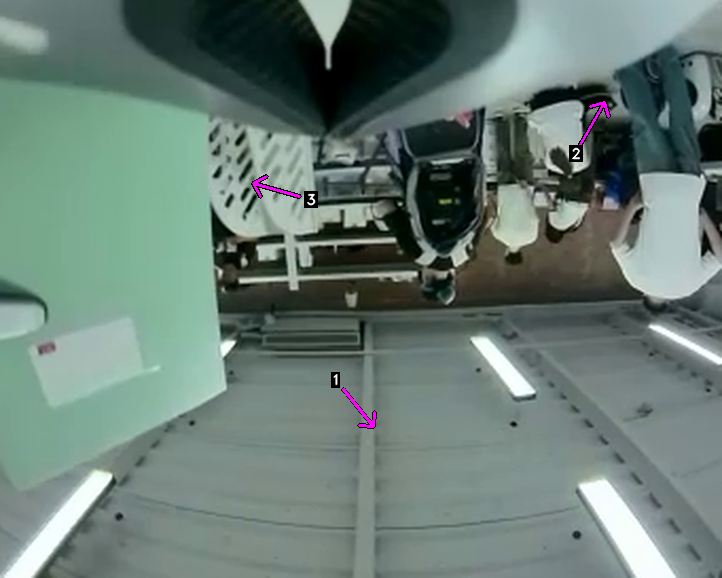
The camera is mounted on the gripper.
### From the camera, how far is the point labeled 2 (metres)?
2.21 metres

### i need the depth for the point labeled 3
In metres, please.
0.30 metres

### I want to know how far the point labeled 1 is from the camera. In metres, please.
2.37 metres

